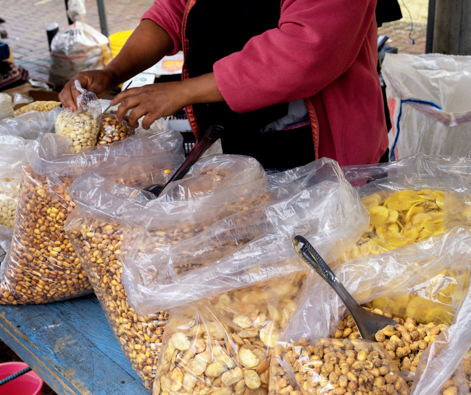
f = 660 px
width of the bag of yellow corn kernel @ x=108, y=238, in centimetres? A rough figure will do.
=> Probably around 32 cm.
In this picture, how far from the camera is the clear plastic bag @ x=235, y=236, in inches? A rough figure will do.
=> Roughly 39 in from the viewpoint.
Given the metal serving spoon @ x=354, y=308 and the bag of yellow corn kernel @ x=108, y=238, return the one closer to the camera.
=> The metal serving spoon, it seems.
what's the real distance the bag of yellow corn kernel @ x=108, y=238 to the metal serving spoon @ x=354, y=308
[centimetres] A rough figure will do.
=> Straight line: 40 cm.
